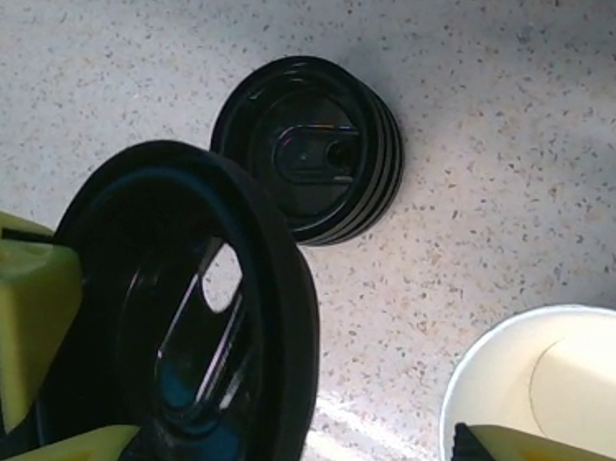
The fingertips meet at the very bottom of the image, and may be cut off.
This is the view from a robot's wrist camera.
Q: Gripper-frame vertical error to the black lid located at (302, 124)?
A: 2.9 centimetres down
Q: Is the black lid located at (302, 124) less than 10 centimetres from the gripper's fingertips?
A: nope
